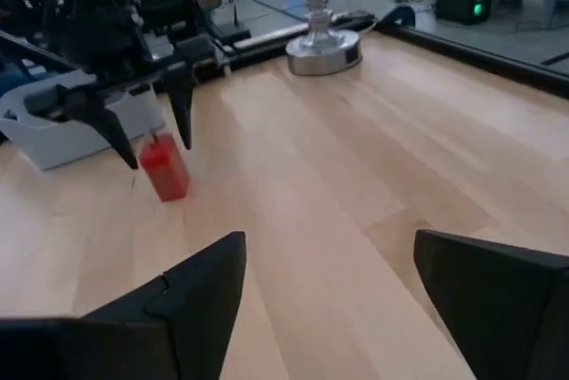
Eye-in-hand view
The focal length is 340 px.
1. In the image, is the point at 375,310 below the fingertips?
Yes.
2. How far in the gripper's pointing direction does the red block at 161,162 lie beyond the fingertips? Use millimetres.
223mm.
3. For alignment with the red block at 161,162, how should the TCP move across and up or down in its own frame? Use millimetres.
147mm left / 36mm down.
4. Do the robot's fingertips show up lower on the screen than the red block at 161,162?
Yes.
